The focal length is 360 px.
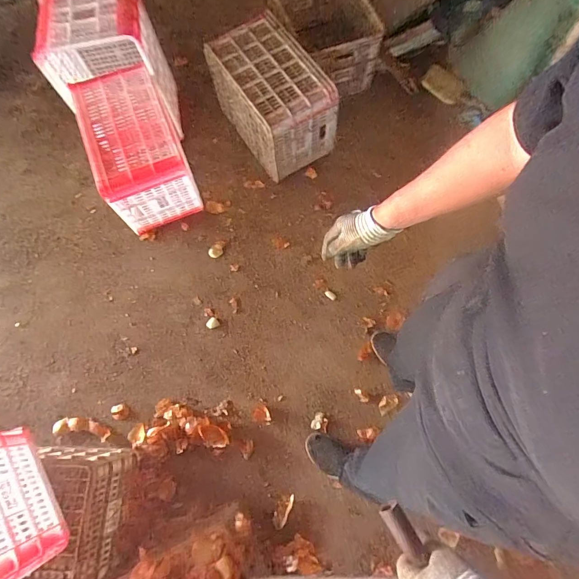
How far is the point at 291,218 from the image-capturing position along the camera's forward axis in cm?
155.3

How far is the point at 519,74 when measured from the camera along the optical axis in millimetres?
1541

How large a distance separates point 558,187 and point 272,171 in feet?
4.594

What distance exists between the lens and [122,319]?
1431 mm

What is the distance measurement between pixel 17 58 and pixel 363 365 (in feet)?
7.026

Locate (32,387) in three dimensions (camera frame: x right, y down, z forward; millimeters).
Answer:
(-973, 370, 1355)

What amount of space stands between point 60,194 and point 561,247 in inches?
72.87

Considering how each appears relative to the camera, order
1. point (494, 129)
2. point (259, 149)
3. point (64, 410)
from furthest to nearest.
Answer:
point (259, 149) → point (64, 410) → point (494, 129)

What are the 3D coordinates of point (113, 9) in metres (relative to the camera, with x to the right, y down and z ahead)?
(-0.646, -1.029, 1.309)

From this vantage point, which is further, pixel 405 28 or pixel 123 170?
pixel 405 28

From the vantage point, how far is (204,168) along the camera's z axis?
64.71 inches

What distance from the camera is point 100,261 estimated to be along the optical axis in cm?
148.5

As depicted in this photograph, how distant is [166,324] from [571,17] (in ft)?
6.126

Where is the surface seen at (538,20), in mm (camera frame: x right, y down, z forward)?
(947, -1023, 1385)

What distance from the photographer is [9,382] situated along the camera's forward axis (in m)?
1.356

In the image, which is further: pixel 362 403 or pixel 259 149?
pixel 259 149

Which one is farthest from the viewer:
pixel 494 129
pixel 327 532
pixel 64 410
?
pixel 64 410

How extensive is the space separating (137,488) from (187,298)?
0.672 m

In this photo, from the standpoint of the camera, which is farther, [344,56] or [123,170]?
[344,56]

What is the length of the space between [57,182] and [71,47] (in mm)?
553

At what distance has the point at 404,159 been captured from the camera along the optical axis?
1813mm

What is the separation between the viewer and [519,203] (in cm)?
30.6

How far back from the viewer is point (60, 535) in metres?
0.931
